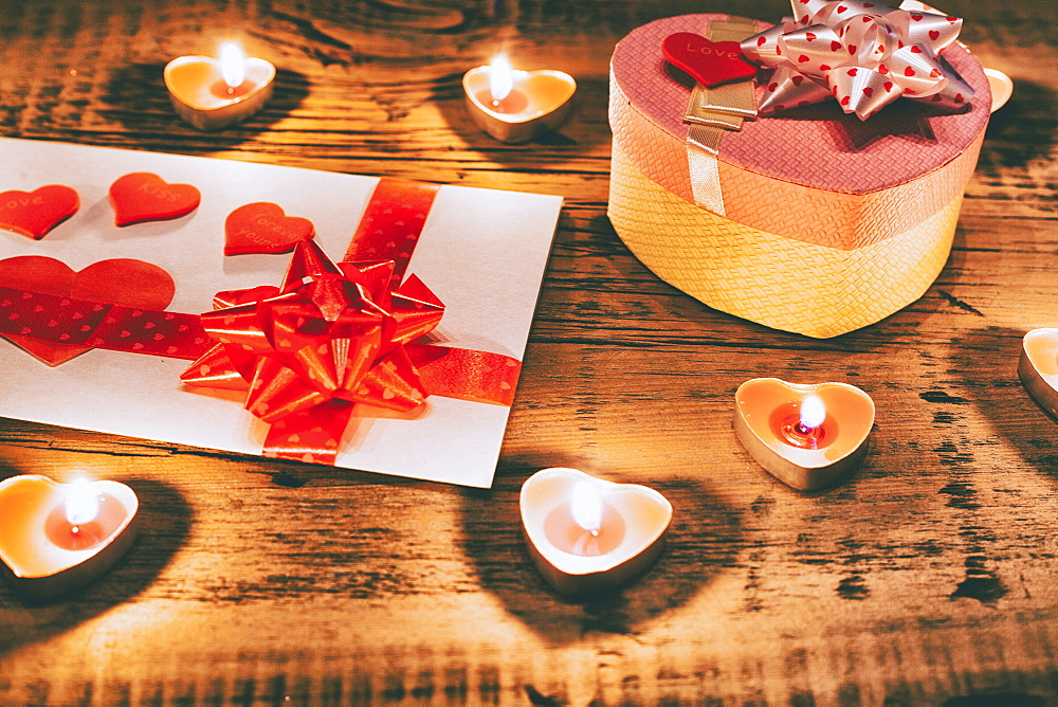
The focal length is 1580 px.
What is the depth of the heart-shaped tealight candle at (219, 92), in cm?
62.0
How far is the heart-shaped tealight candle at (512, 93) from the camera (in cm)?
61.4
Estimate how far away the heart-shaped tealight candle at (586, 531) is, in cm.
47.1
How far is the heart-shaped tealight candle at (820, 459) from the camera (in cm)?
49.5
